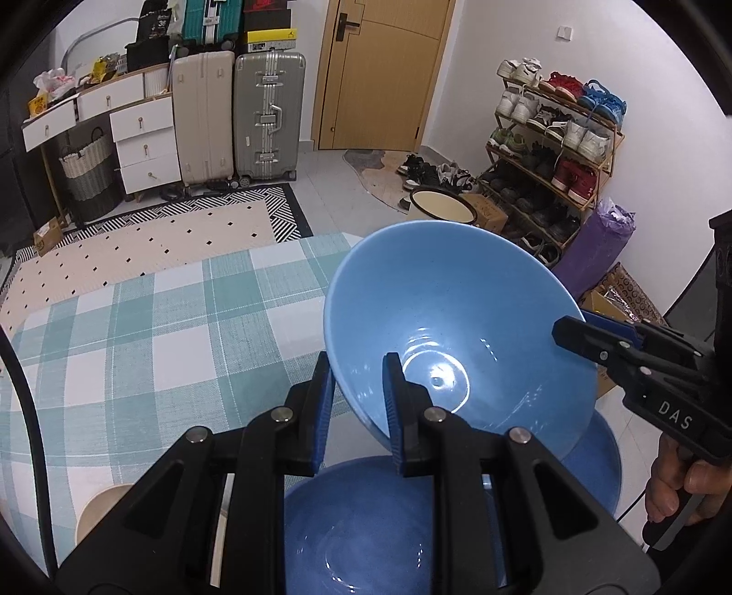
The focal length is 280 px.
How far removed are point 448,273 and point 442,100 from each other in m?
2.872

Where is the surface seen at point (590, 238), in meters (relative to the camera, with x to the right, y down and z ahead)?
(1.198, -0.249, 1.061)

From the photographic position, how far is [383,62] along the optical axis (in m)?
1.844

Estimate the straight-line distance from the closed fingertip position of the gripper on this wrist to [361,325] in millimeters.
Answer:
43

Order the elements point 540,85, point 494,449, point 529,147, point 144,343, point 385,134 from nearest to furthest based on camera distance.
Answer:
point 494,449 < point 144,343 < point 540,85 < point 529,147 < point 385,134

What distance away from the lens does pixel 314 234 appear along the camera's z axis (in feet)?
4.789

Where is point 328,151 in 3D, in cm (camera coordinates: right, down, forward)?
(-26.9, -123.0, 234.0)

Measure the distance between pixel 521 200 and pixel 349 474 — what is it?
1799mm

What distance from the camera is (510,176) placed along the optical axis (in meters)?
1.628

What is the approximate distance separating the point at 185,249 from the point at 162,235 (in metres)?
0.225

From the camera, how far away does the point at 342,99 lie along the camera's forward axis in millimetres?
2015

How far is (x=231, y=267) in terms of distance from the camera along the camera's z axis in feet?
1.440

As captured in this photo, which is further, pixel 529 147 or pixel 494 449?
pixel 529 147

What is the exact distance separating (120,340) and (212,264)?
20.7 centimetres

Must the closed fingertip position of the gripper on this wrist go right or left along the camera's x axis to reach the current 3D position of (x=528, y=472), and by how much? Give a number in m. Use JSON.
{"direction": "right", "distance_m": 0.043}

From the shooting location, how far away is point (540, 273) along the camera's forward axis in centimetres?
18.4

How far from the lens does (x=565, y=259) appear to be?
4.117ft

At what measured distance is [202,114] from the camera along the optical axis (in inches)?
47.95

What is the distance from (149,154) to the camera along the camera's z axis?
1.215 metres

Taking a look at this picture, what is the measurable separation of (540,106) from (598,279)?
109.8 centimetres

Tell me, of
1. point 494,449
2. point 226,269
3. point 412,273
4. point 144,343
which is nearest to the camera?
point 494,449

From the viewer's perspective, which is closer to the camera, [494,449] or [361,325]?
[494,449]

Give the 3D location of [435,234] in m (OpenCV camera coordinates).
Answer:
(0.057, -0.039, 0.200)

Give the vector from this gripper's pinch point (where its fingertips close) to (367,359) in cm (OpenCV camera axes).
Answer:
(0.6, 1.1, 3.9)

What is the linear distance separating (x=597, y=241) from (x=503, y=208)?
29.45 inches

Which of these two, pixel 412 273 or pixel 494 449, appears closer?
pixel 494 449

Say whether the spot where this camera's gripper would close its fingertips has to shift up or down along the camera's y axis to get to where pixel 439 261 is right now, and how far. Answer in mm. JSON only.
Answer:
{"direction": "up", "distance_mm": 54}
